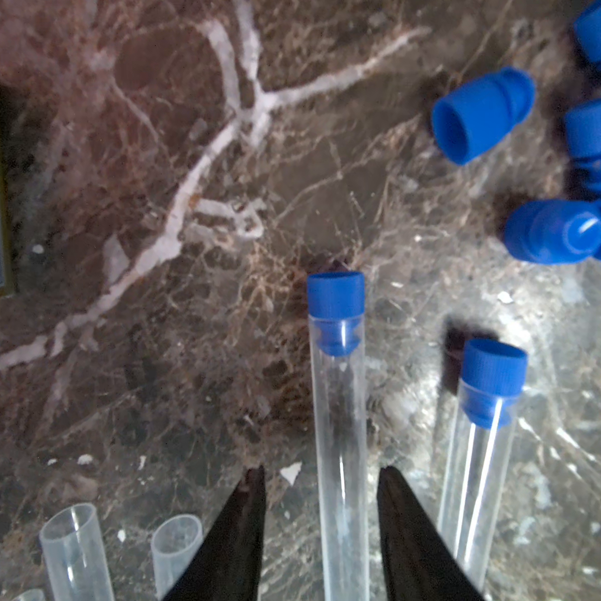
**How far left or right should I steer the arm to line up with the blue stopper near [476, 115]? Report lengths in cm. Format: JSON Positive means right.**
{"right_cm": 3.6}

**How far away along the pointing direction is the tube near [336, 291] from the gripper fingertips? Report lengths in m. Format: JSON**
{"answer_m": 0.014}

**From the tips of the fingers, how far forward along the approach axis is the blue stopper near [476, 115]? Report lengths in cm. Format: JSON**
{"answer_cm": 2.2}

